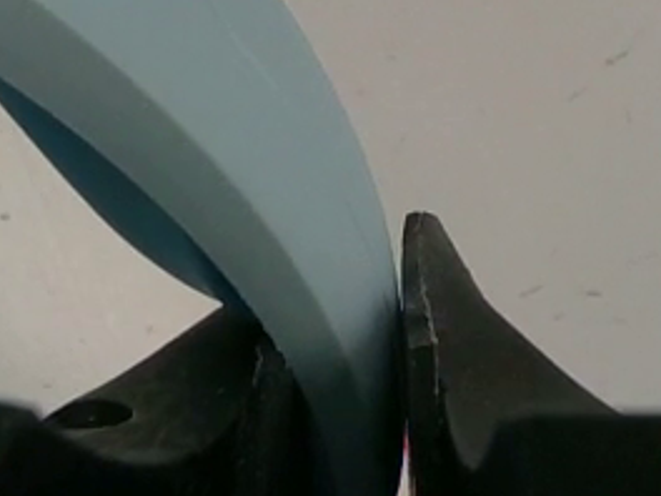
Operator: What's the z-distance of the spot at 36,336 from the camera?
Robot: The spot at 36,336 has a depth from the camera of 38.9 cm.
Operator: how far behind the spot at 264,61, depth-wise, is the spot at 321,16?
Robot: Relative to the spot at 264,61, the spot at 321,16 is further back by 33.6 cm.
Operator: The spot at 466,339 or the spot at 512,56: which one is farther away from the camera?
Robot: Between the spot at 466,339 and the spot at 512,56, the greater distance from the camera belongs to the spot at 512,56.
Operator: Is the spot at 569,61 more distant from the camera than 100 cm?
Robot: no
